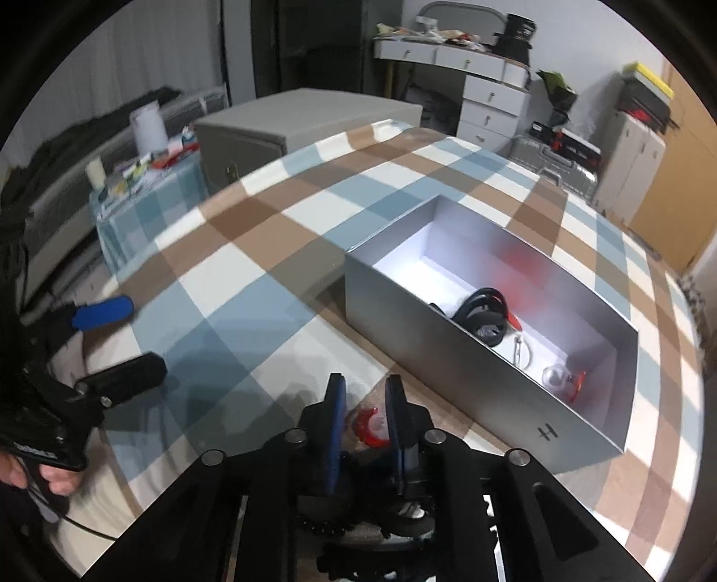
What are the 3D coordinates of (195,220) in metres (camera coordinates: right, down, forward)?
(-0.193, -0.101, 0.256)

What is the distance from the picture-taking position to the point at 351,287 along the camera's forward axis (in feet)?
0.513

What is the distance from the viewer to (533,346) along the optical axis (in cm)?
18.3

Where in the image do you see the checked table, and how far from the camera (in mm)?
(269, 278), 213 mm

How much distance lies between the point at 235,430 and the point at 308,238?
17.4cm

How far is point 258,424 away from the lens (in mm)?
145

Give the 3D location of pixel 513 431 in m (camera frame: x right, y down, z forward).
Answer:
(0.082, 0.067, 0.129)

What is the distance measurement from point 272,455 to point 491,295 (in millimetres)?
140

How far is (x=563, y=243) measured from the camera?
0.893 feet

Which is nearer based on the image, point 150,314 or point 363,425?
point 363,425

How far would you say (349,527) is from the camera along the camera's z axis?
109 mm

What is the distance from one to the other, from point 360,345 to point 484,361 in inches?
3.45

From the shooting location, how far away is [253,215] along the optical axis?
267 millimetres

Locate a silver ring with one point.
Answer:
[522, 349]

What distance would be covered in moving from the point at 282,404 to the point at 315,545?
0.286 ft

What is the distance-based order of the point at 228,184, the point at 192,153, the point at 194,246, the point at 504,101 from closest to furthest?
the point at 194,246 → the point at 228,184 → the point at 192,153 → the point at 504,101

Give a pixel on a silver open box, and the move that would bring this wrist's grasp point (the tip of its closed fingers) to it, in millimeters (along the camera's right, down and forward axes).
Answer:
(484, 385), offset (57, 1, -4)

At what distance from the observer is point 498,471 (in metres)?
0.064

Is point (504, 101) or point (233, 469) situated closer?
point (233, 469)

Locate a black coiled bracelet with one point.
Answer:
[482, 316]

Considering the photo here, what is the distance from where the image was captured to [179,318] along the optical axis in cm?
18.5

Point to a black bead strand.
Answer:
(332,528)
